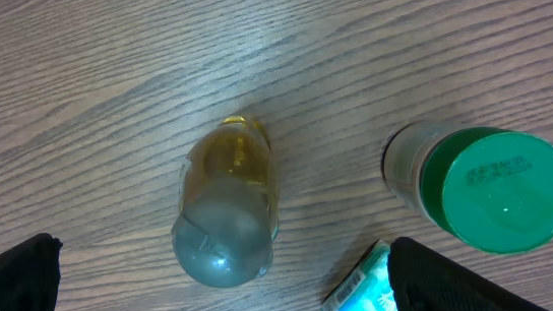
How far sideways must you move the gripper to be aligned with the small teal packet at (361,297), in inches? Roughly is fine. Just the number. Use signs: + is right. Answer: 4
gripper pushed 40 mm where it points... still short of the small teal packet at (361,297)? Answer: yes
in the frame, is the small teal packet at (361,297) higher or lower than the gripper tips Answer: lower
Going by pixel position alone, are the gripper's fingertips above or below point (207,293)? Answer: above
